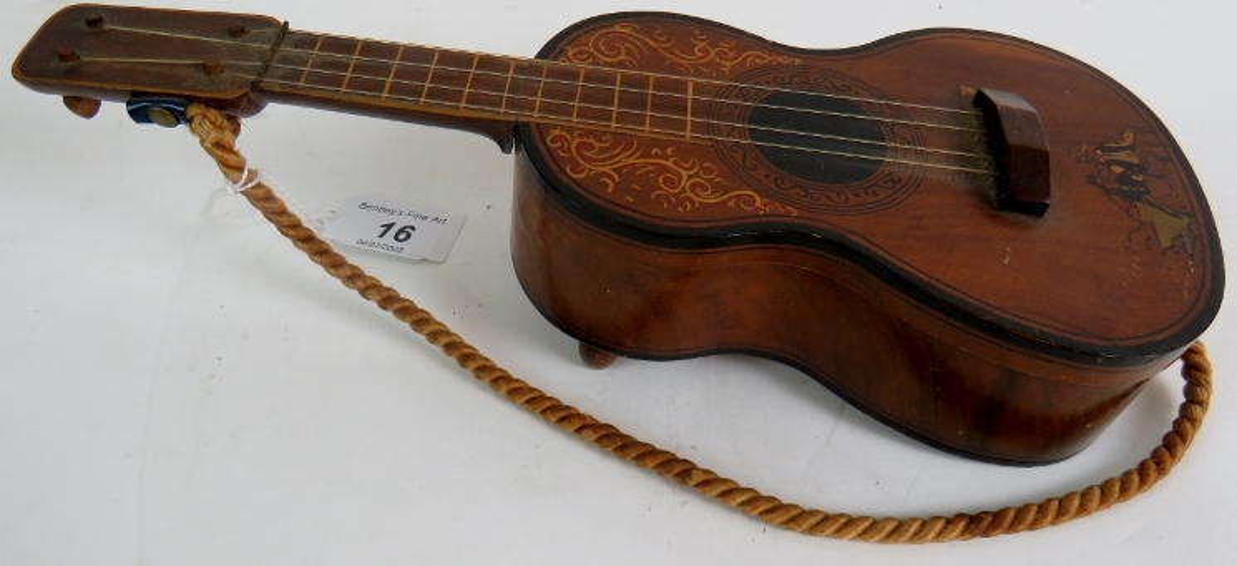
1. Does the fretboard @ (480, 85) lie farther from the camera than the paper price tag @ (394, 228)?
Nope
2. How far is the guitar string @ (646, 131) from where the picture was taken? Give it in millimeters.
436
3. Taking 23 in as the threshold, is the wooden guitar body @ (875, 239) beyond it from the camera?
Nope
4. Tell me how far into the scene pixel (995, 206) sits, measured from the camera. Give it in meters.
0.428
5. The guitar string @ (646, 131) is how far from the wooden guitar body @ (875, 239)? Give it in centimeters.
8.5
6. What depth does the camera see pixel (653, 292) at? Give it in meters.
0.432
